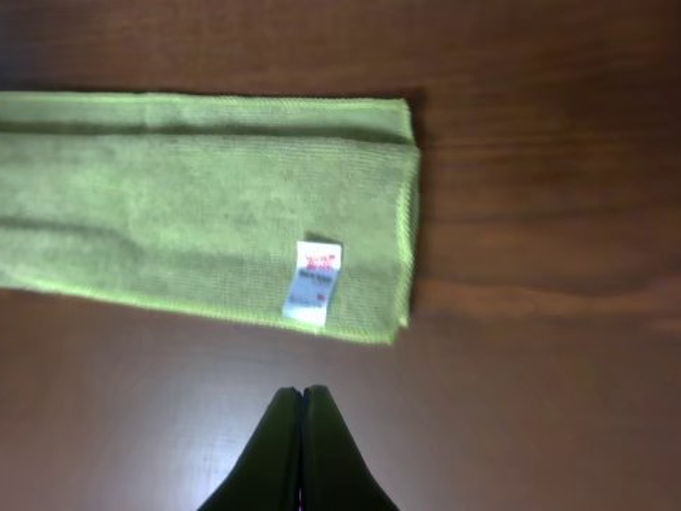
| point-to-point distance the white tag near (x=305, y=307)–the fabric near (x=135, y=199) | 105 millimetres |
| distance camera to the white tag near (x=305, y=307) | 219 millimetres |
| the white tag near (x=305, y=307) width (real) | 20 millimetres |
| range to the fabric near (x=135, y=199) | 239 millimetres |
